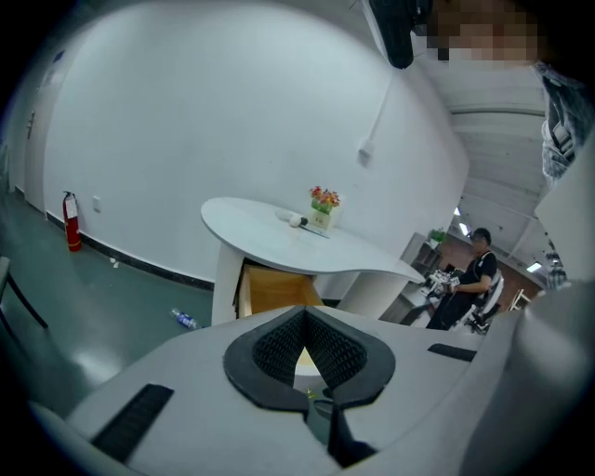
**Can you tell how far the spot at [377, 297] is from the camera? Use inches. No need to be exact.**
28 in or so.

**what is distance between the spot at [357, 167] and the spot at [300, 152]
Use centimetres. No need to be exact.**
Looks like 39 cm.

